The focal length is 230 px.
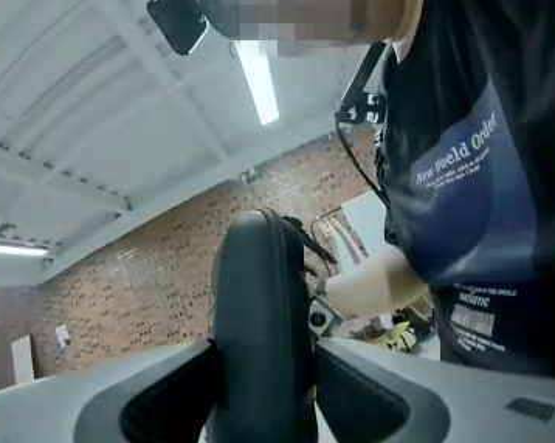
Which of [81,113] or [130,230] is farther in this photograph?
[130,230]

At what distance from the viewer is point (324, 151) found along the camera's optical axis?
274.7cm

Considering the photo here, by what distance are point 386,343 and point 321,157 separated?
2.095 m

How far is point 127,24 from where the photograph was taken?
3.142 ft

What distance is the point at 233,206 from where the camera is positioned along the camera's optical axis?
269.4 cm

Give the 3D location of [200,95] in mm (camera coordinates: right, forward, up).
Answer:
(-710, 1989, 1202)

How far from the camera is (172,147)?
2.471m

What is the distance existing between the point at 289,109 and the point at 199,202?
1.619 meters

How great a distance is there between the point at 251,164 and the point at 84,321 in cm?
327.6

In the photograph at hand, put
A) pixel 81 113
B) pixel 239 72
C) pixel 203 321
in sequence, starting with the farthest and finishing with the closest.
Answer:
pixel 203 321 > pixel 239 72 > pixel 81 113

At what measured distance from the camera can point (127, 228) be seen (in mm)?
2792

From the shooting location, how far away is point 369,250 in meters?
1.934

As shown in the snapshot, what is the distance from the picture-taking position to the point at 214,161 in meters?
2.902

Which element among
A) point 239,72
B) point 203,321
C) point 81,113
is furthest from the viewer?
point 203,321

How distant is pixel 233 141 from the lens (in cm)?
289.3

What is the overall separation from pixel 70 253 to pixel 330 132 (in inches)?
162.85

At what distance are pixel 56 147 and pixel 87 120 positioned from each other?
1.424 ft

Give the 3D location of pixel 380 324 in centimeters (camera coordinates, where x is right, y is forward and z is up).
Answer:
(88.1, 181.8, -86.8)

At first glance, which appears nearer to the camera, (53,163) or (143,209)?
(53,163)

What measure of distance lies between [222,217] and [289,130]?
136.0 centimetres

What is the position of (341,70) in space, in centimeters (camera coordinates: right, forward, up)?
(77.1, 244.7, 176.9)

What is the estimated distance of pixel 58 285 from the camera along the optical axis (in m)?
2.735

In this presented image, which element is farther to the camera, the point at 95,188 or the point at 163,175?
the point at 163,175
